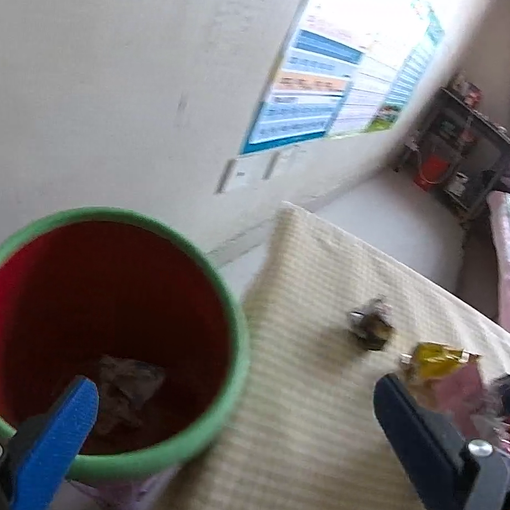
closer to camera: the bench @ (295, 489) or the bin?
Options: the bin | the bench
the bench

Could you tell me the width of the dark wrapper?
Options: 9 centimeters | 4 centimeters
4 centimeters

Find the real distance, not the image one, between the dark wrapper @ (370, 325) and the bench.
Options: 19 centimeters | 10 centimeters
19 centimeters

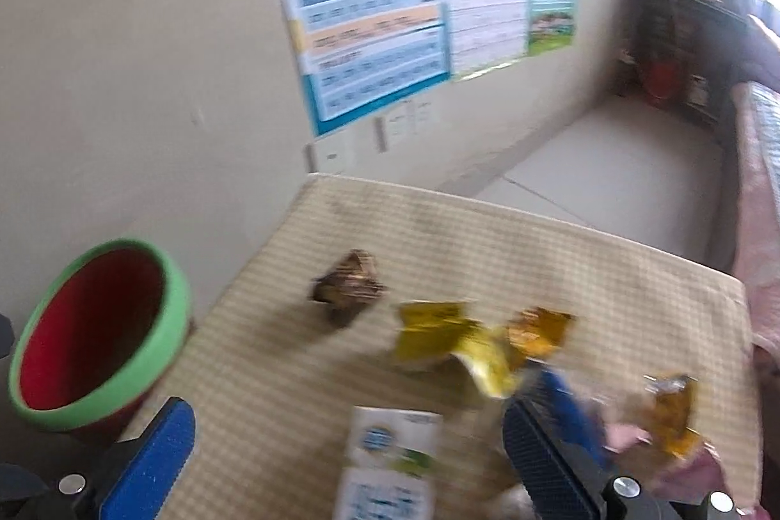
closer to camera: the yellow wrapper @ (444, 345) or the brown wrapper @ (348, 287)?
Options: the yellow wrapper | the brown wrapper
the yellow wrapper

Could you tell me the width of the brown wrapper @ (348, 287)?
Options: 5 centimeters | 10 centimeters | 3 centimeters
5 centimeters

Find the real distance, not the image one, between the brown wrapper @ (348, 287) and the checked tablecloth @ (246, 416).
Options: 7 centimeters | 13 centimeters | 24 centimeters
13 centimeters

